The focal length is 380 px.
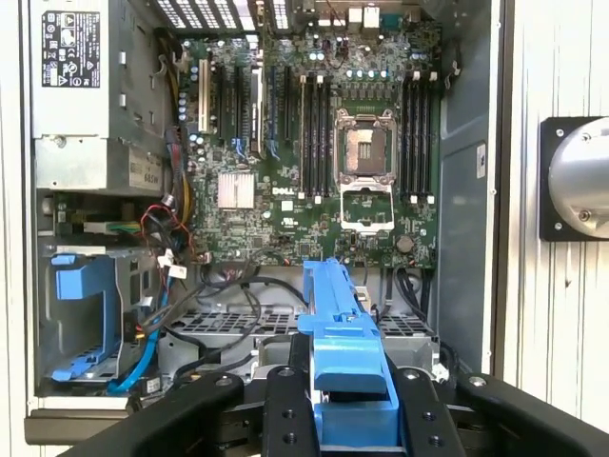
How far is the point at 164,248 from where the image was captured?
42.5 centimetres

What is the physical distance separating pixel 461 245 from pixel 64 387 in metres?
0.412

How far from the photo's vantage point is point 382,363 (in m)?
0.106

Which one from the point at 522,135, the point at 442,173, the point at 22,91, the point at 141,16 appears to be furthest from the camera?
the point at 522,135

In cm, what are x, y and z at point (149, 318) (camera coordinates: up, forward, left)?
(-8.1, 36.1, 14.8)

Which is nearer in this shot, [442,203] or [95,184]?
[95,184]

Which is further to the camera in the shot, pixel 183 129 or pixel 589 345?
pixel 589 345

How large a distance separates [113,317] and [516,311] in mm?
501

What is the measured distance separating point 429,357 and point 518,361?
0.251 meters

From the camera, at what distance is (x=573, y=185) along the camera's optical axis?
461 mm

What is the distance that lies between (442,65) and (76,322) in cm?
51.2

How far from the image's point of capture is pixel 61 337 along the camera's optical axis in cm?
37.4

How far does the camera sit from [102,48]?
0.323m

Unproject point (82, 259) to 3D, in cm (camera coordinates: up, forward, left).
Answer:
(-2.4, 35.2, 20.9)

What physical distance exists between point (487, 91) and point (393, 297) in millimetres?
272

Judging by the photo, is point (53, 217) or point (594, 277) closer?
point (53, 217)

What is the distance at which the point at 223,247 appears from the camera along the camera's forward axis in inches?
18.93

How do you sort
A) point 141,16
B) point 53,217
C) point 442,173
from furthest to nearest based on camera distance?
1. point 442,173
2. point 141,16
3. point 53,217

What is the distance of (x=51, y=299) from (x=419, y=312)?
0.416 m

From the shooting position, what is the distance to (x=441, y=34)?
45.6cm

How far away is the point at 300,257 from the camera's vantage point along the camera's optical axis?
47.9 cm

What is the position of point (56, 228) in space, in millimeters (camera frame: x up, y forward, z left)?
(5, 354, 235)

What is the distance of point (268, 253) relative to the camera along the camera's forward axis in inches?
18.92
